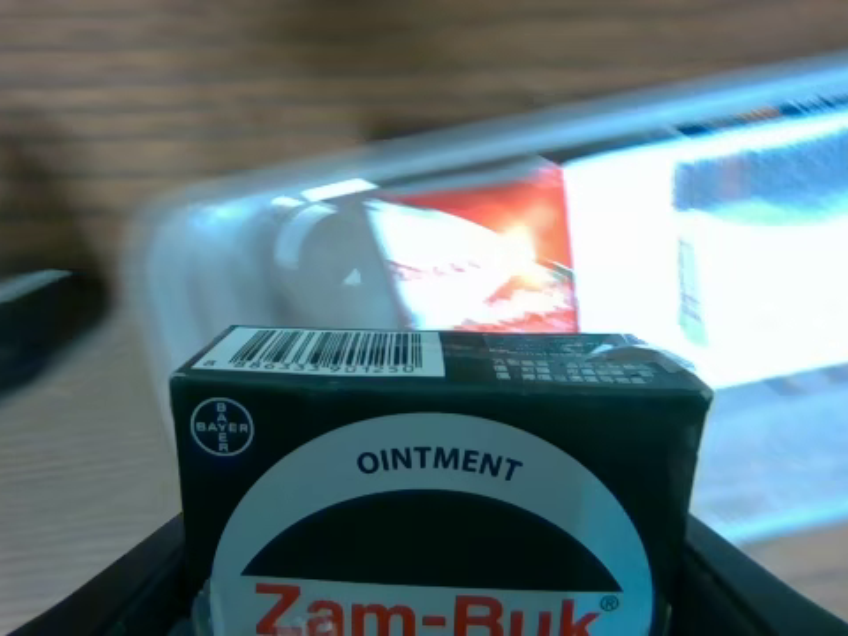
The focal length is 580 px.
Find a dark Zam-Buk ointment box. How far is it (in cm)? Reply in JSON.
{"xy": [437, 477], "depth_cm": 6.3}
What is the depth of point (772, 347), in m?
0.23
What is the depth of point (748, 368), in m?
0.23
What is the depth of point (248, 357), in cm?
6.8
